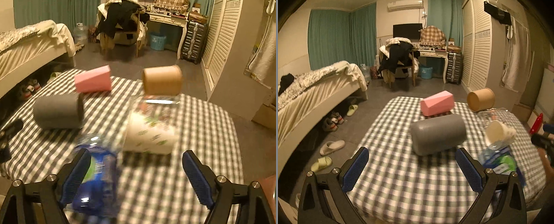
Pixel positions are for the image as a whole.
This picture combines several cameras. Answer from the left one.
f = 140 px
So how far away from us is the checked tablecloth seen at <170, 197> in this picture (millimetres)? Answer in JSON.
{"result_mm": 181}
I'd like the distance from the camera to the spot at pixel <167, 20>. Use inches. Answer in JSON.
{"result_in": 68.6}
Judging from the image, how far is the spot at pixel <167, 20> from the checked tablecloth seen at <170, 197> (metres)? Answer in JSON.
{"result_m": 2.257}
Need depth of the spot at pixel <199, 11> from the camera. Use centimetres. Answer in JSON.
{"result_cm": 171.2}
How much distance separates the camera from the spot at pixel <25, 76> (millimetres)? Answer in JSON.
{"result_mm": 898}
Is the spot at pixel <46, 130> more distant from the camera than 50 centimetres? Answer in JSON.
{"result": false}
